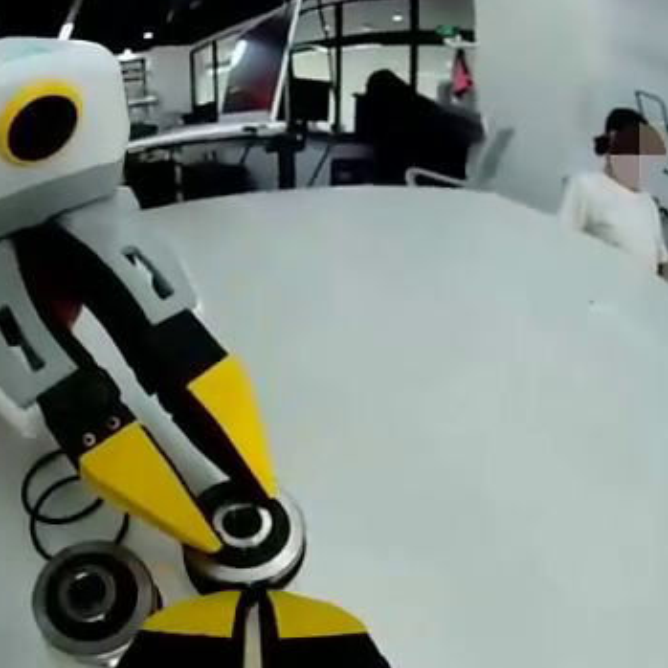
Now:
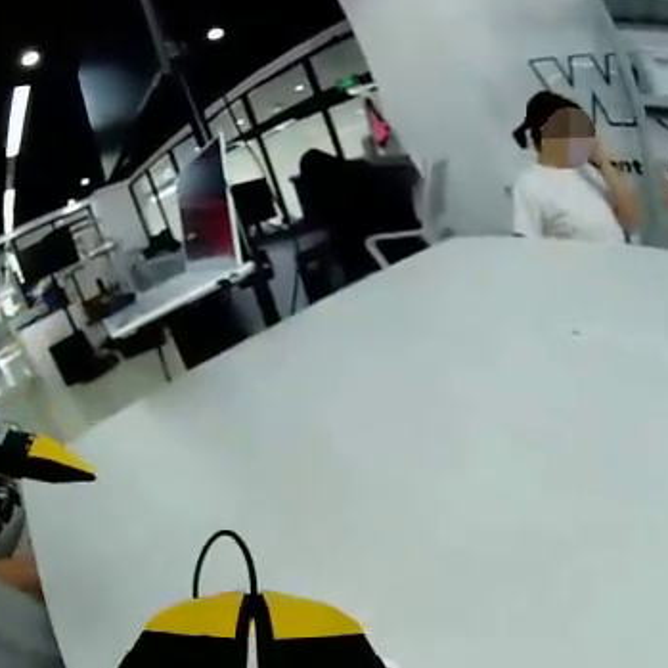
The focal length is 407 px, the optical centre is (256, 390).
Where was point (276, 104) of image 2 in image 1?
[368, 24]
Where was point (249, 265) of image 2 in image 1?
[282, 124]
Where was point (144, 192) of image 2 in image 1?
[204, 62]
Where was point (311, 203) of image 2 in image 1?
[365, 120]
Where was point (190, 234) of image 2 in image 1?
[235, 88]
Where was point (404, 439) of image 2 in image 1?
[387, 307]
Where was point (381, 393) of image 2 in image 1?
[376, 266]
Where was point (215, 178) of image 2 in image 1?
[279, 38]
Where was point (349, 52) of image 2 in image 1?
[460, 5]
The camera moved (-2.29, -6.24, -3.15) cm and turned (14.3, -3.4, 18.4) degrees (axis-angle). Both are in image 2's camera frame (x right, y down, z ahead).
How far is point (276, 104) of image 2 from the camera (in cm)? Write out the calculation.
Same point in image 1: (368, 24)
Lens distortion: too large to triangulate
Estimated depth ≈ 310.3 cm
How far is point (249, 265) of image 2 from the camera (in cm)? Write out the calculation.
Same point in image 1: (282, 124)
Lens distortion: too large to triangulate
Estimated depth ≈ 66.0 cm
